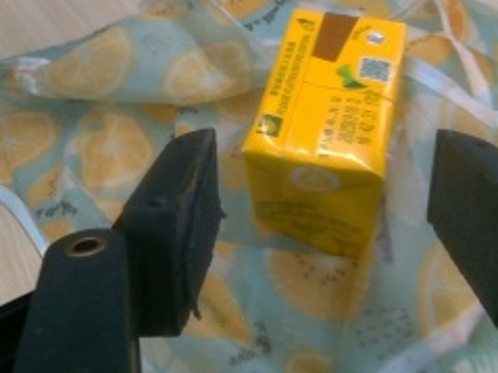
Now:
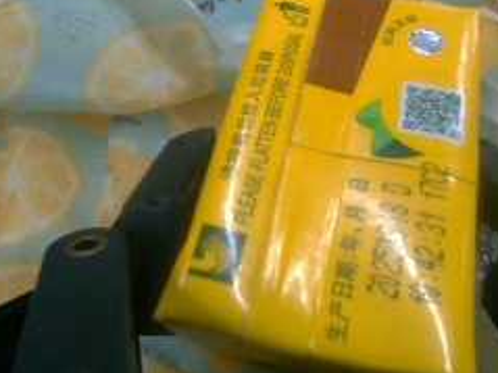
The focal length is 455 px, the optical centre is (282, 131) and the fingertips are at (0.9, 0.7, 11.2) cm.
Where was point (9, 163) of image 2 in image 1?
[106, 137]
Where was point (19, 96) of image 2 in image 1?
[118, 91]
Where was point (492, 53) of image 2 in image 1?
[439, 54]
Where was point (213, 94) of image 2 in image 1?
[249, 92]
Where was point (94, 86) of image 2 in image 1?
[169, 84]
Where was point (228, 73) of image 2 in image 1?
[261, 75]
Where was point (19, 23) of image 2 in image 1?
[120, 43]
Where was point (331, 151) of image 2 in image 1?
[323, 85]
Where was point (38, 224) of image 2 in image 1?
[128, 176]
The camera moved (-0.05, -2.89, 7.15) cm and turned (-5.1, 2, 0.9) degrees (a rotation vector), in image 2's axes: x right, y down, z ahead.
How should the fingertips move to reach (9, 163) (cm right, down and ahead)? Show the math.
Match in image 1: (106, 137)
Lens distortion: small
Corrected for the turn = (106, 137) rotated by (5.1, -2, -0.9) degrees = (87, 99)
Disparity in x = 87 − 9 = 78 px
Pixels from centre = 87 − 282 = -195 px
Depth = (focal length × move right − pixels from centre × move ahead) ÷ disparity = (455 × (-0.05) − (-195) × 7.15) ÷ 78 = (-22.75 − (-1394.25)) ÷ 78 = 1371.5 ÷ 78 = 17.6 cm
Right of the camera ≈ -10.7 cm
Down from the camera ≈ 1.3 cm
Offset = (right, down, depth) − fingertips = (-10.7, 1.3, 17.6) − (0.9, 0.7, 11.2) = (-11.6, 0.6, 6.4) cm
Between the fingers? no
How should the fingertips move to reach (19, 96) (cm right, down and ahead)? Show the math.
Match in image 1: (118, 91)
Lens distortion: small
Corrected for the turn = (118, 91) rotated by (5.1, -2, -0.9) degrees = (97, 52)
Disparity in x = 97 − 19 = 78 px
Pixels from centre = 97 − 282 = -185 px
Depth = (focal length × move right − pixels from centre × move ahead) ÷ disparity = (455 × (-0.05) − (-185) × 7.15) ÷ 78 = (-22.75 − (-1322.75)) ÷ 78 = 1300 ÷ 78 = 16.7 cm
Right of the camera = (x − centre x) × depth ÷ focal length = (19 − 282) × 16.7 ÷ 455 = -9.7 cm
Down from the camera = (y − centre y) × depth ÷ focal length = (96 − 131) × 16.7 ÷ 455 = -1.3 cm
Offset = (right, down, depth) − fingertips = (-9.7, -1.3, 16.7) − (0.9, 0.7, 11.2) = (-10.6, -2.0, 5.5) cm
Between the fingers? no
